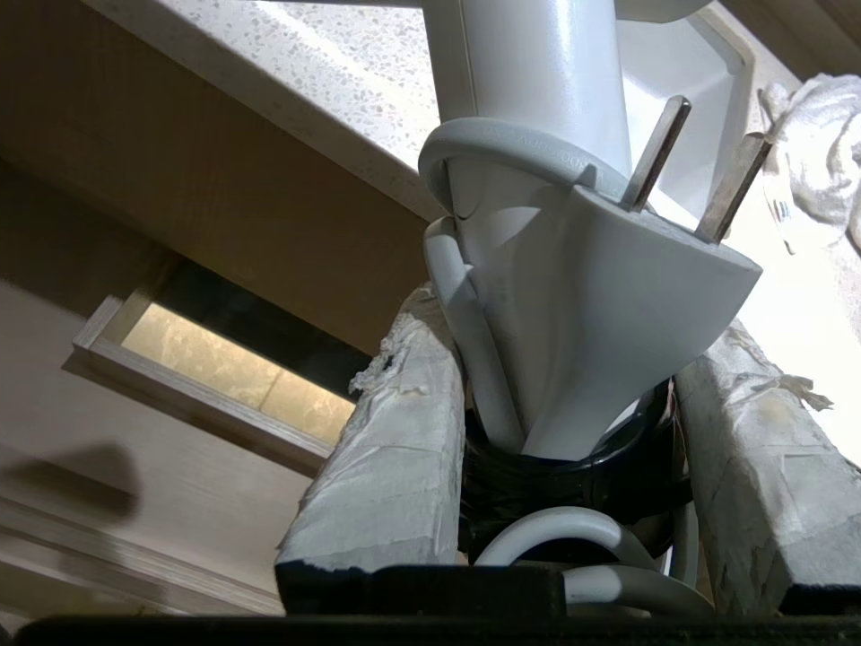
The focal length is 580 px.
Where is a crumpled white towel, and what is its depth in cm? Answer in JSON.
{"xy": [841, 152], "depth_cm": 54.7}
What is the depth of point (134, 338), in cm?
73.1
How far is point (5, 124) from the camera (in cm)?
47.2
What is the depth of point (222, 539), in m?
0.712
